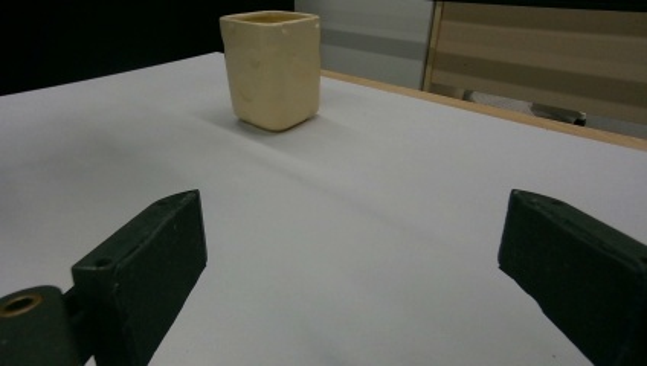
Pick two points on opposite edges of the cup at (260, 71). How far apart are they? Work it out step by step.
Real size ≈ 9.8 cm
Edge pixels: (226, 71), (319, 71)
Size in the image = 319 − 226 = 93 px
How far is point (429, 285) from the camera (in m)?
0.189
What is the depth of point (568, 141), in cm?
34.3
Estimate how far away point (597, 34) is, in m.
1.077
